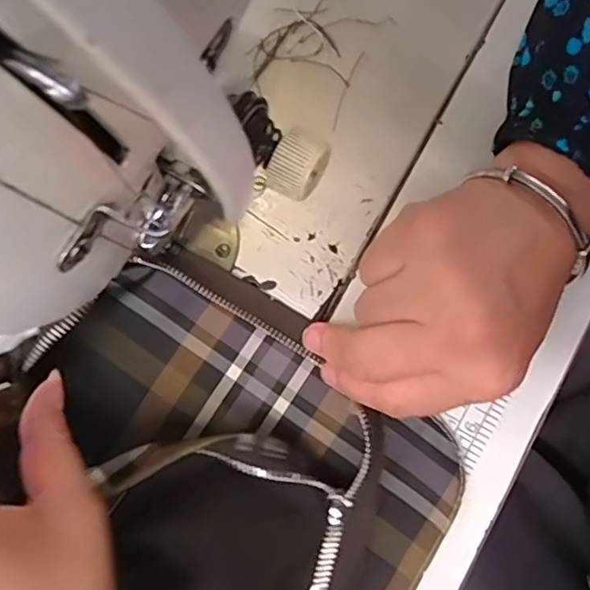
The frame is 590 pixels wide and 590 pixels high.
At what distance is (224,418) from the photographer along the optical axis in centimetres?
28.4

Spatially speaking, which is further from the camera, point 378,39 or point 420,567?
point 378,39

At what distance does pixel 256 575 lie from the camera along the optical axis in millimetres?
260

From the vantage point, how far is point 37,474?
0.23 meters

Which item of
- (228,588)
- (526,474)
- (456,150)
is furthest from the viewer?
(526,474)

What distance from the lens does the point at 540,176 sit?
0.23m

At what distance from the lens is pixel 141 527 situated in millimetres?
266

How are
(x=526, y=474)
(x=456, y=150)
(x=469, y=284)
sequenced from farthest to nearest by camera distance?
(x=526, y=474)
(x=456, y=150)
(x=469, y=284)

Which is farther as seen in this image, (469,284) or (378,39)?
(378,39)

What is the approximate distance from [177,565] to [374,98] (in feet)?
0.80

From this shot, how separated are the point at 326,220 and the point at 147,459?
0.453 ft

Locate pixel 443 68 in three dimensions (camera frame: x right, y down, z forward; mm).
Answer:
(79, -121, 297)

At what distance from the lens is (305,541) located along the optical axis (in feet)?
0.86

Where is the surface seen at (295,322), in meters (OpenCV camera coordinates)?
(0.001, 0.013, 0.285)

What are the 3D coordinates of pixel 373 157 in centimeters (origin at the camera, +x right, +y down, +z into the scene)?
(4.1, -7.2, 29.4)

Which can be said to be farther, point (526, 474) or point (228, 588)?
point (526, 474)

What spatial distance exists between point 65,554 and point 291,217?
0.17m

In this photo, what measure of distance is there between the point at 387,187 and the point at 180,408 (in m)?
0.15

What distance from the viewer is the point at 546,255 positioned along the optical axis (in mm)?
221

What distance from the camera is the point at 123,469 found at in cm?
25.3

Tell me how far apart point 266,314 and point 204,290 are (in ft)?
0.11

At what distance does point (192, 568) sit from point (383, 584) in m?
0.09

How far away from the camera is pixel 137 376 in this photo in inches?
11.32
